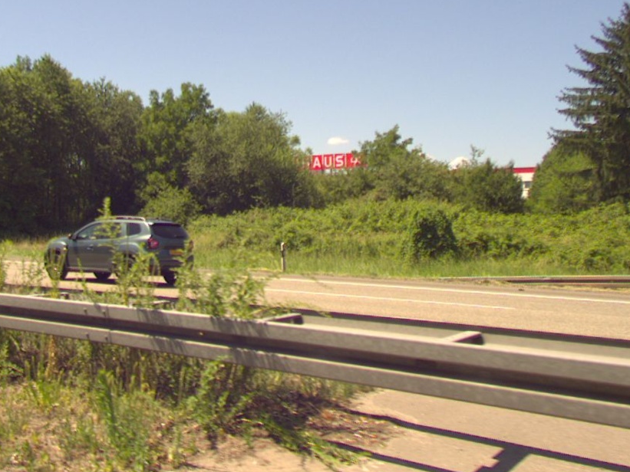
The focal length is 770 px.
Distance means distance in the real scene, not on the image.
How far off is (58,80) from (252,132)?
926 inches

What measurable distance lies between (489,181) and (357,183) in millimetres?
10862

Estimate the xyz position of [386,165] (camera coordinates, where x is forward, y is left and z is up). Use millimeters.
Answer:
(69581, -6096, 6084)

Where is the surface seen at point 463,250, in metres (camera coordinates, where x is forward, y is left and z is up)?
(34.28, -6.17, -0.59)

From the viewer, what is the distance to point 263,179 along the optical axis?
7212cm

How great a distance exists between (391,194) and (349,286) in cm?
4113

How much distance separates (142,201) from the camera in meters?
76.5

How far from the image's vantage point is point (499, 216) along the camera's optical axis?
65452 millimetres

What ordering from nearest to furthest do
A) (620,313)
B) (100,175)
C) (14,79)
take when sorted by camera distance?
(620,313) < (14,79) < (100,175)

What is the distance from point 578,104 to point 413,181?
1283 cm

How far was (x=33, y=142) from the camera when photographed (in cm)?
6975

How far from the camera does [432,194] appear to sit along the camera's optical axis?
61528mm

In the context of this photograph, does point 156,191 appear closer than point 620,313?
No

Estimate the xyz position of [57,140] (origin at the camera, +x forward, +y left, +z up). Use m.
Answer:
(70.91, 24.90, 8.92)

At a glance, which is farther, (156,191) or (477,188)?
(156,191)

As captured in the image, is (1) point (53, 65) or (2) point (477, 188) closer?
(2) point (477, 188)

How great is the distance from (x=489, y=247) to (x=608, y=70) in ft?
74.6

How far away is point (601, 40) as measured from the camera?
55613 mm

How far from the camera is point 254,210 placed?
71106 mm

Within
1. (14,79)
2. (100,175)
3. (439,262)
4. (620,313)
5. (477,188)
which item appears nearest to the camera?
(620,313)

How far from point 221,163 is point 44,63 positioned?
71.6 feet

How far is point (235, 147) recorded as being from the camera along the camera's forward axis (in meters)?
69.9

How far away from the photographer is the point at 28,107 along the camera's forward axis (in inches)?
2745
